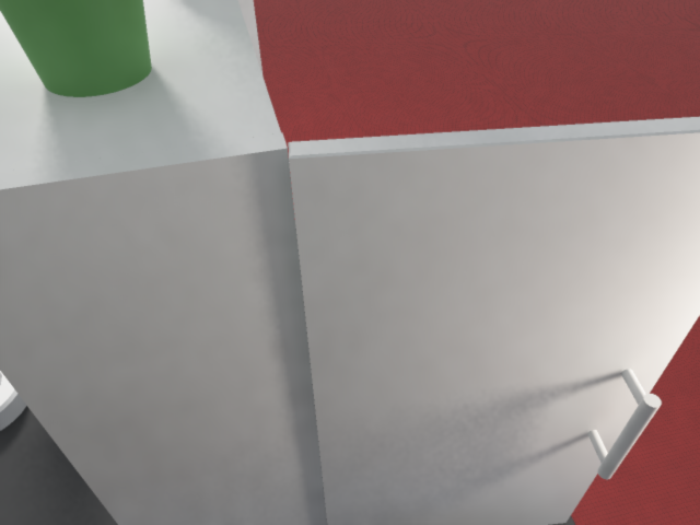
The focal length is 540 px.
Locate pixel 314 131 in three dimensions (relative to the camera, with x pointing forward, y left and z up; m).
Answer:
(2.852, 0.188, 0.692)

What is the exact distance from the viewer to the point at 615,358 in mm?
376

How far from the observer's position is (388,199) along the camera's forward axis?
0.865 ft

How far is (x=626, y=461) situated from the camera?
58.88 inches

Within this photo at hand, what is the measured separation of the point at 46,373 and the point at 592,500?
148.8 cm

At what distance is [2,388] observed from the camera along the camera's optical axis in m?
0.678

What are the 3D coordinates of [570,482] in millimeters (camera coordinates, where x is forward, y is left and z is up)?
(511, -209, -209)

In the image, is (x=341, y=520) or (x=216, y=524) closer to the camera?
(x=216, y=524)

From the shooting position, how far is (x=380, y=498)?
49.4 centimetres

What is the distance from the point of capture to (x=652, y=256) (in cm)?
30.9

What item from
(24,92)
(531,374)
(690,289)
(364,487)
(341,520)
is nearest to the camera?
(24,92)

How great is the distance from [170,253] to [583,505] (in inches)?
58.35

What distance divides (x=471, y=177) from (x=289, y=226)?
94mm

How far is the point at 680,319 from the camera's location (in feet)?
1.158

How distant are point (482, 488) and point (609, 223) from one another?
314 millimetres

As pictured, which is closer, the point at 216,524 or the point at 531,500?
the point at 216,524

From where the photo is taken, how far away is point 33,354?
29.1 centimetres

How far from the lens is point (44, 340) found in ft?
0.939

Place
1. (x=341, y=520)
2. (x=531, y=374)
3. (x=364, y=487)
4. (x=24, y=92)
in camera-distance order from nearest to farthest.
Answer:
(x=24, y=92) < (x=531, y=374) < (x=364, y=487) < (x=341, y=520)

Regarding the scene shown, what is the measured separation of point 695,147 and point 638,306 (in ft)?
0.382

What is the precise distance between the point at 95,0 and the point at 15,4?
1.40 inches

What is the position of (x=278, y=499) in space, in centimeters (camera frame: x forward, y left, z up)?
(47.6, 6.3, -20.9)

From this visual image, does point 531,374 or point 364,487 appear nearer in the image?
point 531,374
